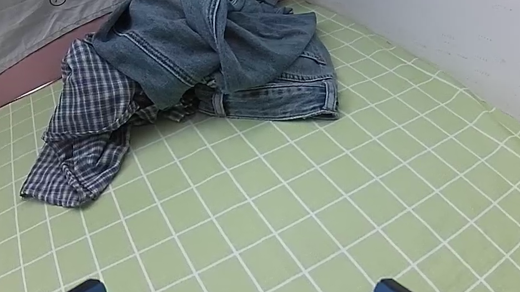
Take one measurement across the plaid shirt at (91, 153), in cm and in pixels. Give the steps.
Actual span ≈ 15.5 cm
Endpoints: (63, 206), (132, 79)
Apparent span = sqrt((132 - 63)^2 + (206 - 79)^2) = 145 px
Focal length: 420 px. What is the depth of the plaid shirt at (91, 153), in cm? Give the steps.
Distance from the camera = focal length * actual span / apparent span = 420 * 15.5 / 145 = 44.9 cm
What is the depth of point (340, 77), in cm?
52.3
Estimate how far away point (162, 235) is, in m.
0.377
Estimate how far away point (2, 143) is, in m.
0.524
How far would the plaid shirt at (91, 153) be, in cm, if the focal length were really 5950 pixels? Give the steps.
Distance from the camera = focal length * actual span / apparent span = 5950 * 15.5 / 145 = 636.0 cm
